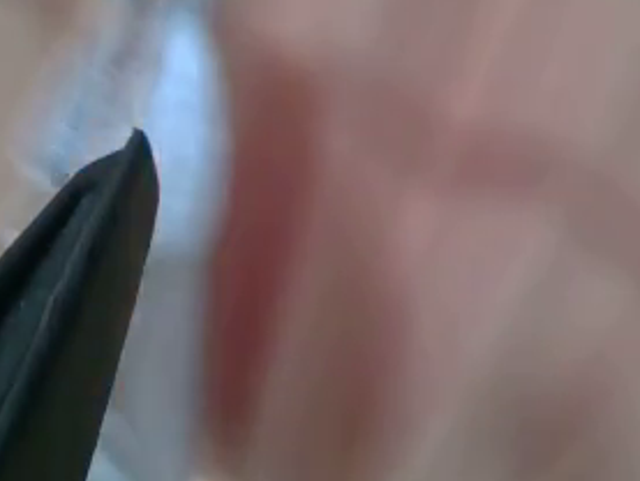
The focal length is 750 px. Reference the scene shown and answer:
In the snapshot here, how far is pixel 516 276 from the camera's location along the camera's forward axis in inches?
24.71

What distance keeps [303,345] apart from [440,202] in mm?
248

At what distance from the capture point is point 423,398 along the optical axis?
76.2cm

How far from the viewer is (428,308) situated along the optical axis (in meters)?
0.687

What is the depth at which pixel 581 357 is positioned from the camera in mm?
654

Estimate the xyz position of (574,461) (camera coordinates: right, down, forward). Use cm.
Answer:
(25.9, 22.3, 73.5)

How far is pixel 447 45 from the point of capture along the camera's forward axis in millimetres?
516

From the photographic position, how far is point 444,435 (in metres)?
0.786

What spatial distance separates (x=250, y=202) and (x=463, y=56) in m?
0.254

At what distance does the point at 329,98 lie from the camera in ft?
1.894

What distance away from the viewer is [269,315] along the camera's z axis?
0.768 metres

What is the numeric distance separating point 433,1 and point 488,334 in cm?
31.8

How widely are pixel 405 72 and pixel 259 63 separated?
0.385 feet

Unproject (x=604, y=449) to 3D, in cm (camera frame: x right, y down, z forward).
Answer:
(27.9, 20.5, 70.8)

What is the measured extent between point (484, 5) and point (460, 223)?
191mm

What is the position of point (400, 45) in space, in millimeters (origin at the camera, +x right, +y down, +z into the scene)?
(61, -140, 528)

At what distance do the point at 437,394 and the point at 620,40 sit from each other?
0.412m

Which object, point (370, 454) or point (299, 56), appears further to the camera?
point (370, 454)

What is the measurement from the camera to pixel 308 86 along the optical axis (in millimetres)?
578

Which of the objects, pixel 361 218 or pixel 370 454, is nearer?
pixel 361 218

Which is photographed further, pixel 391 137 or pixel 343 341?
pixel 343 341
